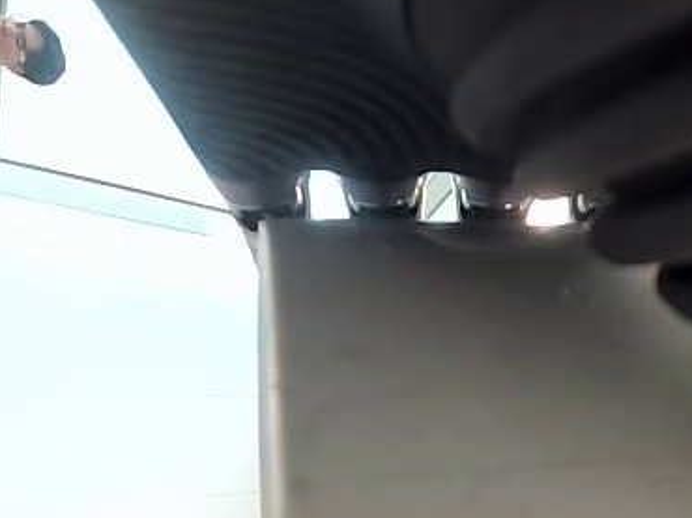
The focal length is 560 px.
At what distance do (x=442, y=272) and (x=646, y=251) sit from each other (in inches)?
1.32

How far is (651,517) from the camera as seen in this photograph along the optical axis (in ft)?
0.22

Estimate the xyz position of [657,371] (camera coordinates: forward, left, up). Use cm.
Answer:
(7.7, -4.6, -1.6)

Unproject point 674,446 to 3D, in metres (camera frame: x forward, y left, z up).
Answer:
(0.071, -0.046, -0.026)

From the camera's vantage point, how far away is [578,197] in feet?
0.27

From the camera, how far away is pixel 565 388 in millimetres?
76

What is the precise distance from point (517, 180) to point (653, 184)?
0.058 feet

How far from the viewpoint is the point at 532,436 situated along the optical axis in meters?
0.07

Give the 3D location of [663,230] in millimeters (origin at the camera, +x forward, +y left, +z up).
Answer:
(58, -35, 3)

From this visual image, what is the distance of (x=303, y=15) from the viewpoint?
70mm

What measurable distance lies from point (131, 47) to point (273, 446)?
53 millimetres

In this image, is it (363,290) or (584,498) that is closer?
(584,498)

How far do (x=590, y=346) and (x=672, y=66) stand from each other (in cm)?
4.3

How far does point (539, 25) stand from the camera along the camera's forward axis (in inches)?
2.08

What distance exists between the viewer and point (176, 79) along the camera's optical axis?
82 mm

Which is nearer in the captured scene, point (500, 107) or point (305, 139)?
point (500, 107)

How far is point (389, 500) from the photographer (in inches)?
2.76

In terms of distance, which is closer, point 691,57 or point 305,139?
point 691,57

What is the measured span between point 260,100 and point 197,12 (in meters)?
0.01

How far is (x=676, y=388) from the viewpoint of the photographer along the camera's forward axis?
0.08m

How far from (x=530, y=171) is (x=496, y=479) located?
0.131 ft
